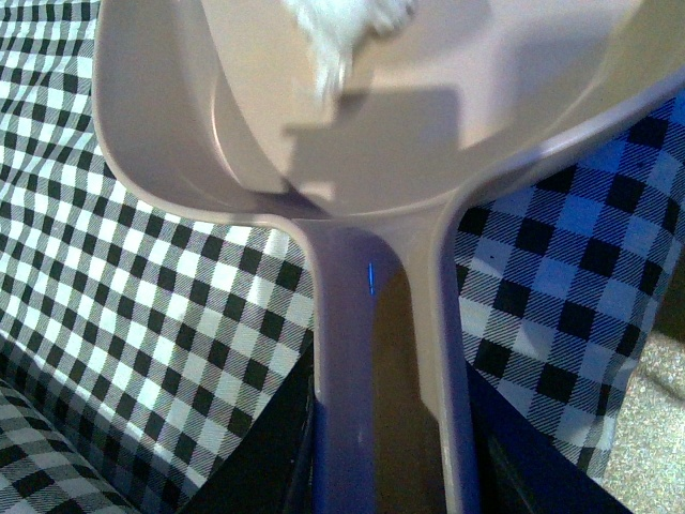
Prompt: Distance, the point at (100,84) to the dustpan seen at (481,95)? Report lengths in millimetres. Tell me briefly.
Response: From the point at (100,84) to the dustpan seen at (481,95) it is 142 millimetres.

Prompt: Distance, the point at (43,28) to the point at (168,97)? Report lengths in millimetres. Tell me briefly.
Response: From the point at (43,28) to the point at (168,97) it is 161 millimetres.

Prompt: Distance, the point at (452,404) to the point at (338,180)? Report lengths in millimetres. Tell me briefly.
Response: From the point at (452,404) to the point at (338,180) it is 111 millimetres.

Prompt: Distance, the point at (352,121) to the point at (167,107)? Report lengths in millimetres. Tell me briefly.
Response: From the point at (352,121) to the point at (167,107) it is 83 millimetres.

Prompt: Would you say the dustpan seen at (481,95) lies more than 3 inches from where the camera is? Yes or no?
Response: Yes.

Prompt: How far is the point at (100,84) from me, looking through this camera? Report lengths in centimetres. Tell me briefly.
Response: In this image, the depth of the point at (100,84) is roughly 16.1 centimetres.

